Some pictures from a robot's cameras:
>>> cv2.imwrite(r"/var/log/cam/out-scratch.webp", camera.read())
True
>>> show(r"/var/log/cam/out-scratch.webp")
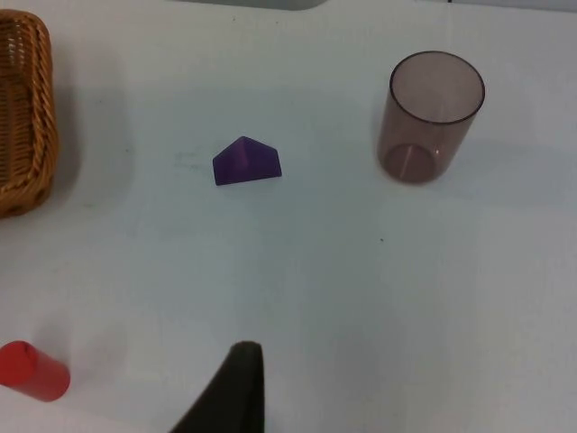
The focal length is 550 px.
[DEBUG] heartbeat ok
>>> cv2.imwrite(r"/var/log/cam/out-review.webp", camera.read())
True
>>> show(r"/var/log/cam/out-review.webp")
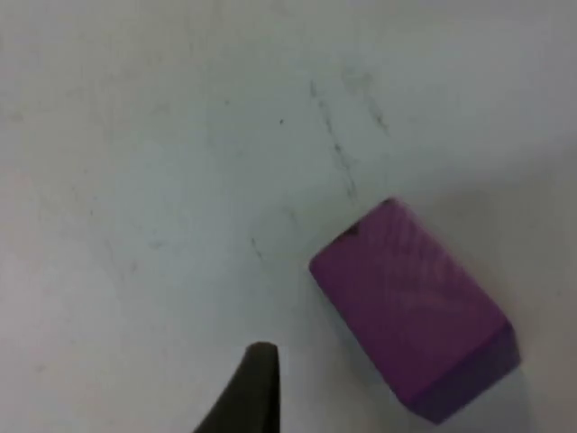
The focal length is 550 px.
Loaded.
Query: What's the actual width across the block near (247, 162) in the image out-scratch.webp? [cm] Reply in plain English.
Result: The real width of the block near (247, 162) in the image out-scratch.webp is roughly 3.9 cm.
